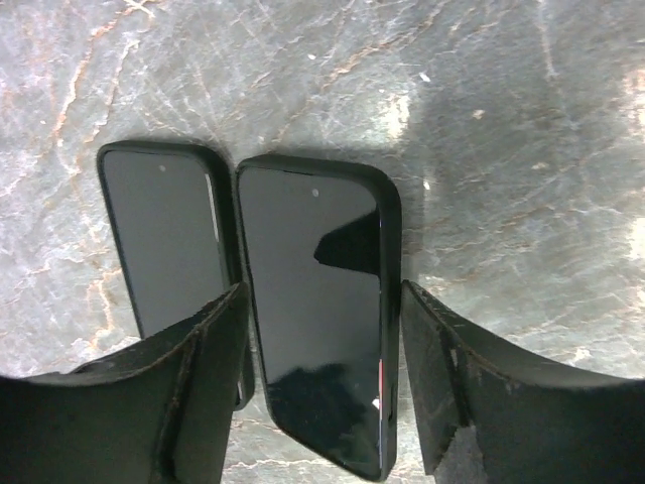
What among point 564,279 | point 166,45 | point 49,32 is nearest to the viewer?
point 564,279

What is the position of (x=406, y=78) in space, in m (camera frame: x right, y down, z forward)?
(0.027, -0.056, 0.134)

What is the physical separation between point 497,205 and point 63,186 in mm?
237

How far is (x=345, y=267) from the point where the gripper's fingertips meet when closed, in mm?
14

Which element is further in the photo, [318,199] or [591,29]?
[318,199]

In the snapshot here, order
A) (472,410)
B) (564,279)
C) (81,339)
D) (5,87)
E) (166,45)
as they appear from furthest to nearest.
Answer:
(81,339), (5,87), (166,45), (564,279), (472,410)

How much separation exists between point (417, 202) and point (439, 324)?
0.06 m

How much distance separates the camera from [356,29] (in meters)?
0.14

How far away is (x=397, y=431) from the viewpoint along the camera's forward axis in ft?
0.61

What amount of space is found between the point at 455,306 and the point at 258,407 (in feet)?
0.47

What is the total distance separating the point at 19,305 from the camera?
0.32 meters

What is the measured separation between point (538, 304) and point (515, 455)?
96mm

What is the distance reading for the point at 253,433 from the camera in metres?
0.25

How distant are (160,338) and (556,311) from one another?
5.27 inches

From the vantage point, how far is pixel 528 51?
0.12 metres

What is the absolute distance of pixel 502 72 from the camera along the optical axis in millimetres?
122

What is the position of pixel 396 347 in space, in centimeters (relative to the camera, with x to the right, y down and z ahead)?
(2.9, 4.4, 16.8)

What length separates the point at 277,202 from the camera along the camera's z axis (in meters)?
0.16

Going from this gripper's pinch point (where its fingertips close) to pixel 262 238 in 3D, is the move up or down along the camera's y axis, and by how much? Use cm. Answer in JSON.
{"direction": "up", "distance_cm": 2.1}

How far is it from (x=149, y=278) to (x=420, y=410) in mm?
161

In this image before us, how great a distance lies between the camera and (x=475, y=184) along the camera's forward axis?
138mm

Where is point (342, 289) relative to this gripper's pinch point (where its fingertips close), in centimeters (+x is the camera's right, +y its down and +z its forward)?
(0.7, 0.0, 1.0)

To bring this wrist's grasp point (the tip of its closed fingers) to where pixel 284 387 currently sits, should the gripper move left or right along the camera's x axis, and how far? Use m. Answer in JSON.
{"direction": "left", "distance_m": 0.020}

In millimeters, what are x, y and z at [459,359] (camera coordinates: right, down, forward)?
(27, 24, 83)

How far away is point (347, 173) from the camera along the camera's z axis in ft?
0.47

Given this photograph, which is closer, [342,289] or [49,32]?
[342,289]

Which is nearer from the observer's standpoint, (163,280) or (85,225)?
(163,280)
